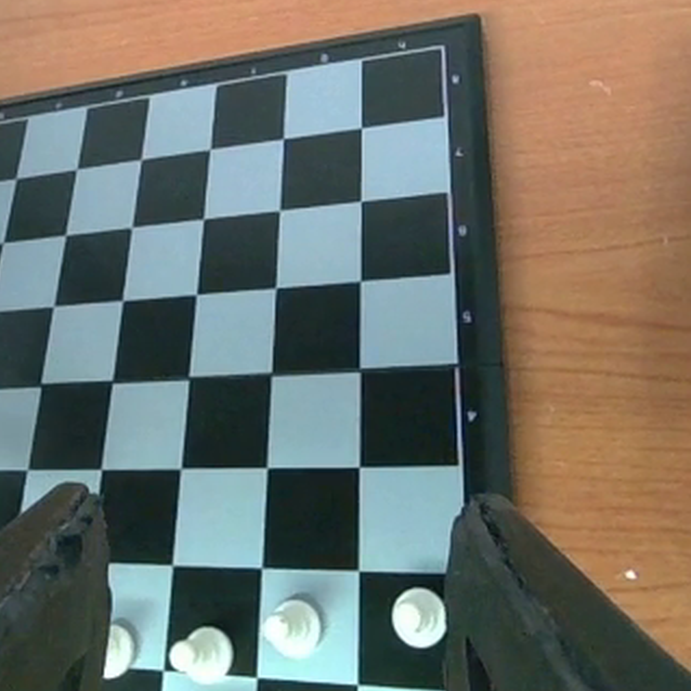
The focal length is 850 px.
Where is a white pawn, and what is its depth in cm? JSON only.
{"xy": [200, 655], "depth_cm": 25.8}
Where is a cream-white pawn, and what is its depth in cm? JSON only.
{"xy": [416, 616], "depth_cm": 24.0}
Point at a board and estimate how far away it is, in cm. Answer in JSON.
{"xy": [196, 291], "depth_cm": 32.2}
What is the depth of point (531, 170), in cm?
31.3
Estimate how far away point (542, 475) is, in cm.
26.9
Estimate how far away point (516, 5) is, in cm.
34.5
